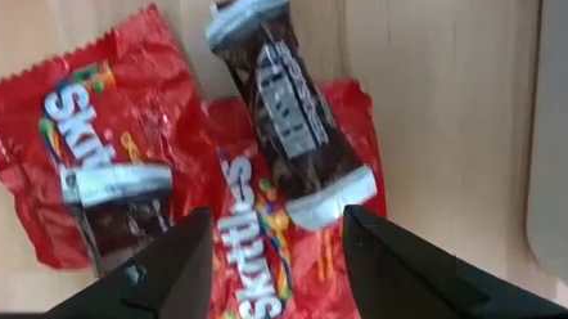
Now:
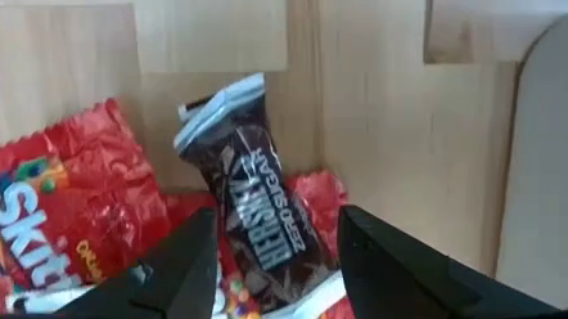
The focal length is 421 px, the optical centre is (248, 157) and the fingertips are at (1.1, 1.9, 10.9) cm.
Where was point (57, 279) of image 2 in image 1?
[103, 167]
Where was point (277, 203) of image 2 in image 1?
[300, 93]
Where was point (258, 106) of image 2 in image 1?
[283, 11]
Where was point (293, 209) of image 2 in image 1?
[315, 100]
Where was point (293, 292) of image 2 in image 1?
[317, 182]
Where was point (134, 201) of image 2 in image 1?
[171, 98]
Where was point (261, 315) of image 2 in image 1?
[288, 207]
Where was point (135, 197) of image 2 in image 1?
[172, 95]
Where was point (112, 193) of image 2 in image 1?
[152, 92]
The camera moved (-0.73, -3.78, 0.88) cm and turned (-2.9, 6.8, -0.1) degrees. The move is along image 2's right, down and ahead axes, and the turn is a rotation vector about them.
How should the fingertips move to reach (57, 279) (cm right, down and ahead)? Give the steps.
Match in image 1: (103, 167)
Lens distortion: small
Without the rotation = (103, 167) rotated by (2.9, -6.8, 0.1) degrees = (44, 145)
Disparity in y = 145 - 279 = -134 px
Pixels from centre = 145 - 157 = -12 px
Depth = (focal length * move down - pixels from centre * move ahead) / disparity = (421 * (-3.78) - (-12) * 0.88) / (-134) = (-1591.38 - (-10.56)) / (-134) = -1580.82 / (-134) = 11.8 cm
Right of the camera = (x - centre x) * depth / focal length = (57 - 248) * 11.8 / 421 = -5.4 cm
Down from the camera = (y - centre y) * depth / focal length = (279 - 157) * 11.8 / 421 = 3.4 cm
Offset = (right, down, depth) - fingertips = (-5.4, 3.4, 11.8) - (1.1, 1.9, 10.9) = (-6.5, 1.5, 0.9) cm
Is that point where the fingertips would close? no
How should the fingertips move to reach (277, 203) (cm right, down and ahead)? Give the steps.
Match in image 1: (300, 93)
Lens distortion: small
Without the rotation = (300, 93) rotated by (2.9, -6.8, 0.1) degrees = (250, 72)
Disparity in y = 72 - 203 = -131 px
Pixels from centre = 72 - 157 = -85 px
Depth = (focal length * move down - pixels from centre * move ahead) / disparity = (421 * (-3.78) - (-85) * 0.88) / (-131) = (-1591.38 - (-74.8)) / (-131) = -1516.58 / (-131) = 11.6 cm
Right of the camera = (x - centre x) * depth / focal length = (277 - 248) * 11.6 / 421 = 0.8 cm
Down from the camera = (y - centre y) * depth / focal length = (203 - 157) * 11.6 / 421 = 1.3 cm
Offset = (right, down, depth) - fingertips = (0.8, 1.3, 11.6) - (1.1, 1.9, 10.9) = (-0.3, -0.6, 0.7) cm
Is that point where the fingertips would close? maybe
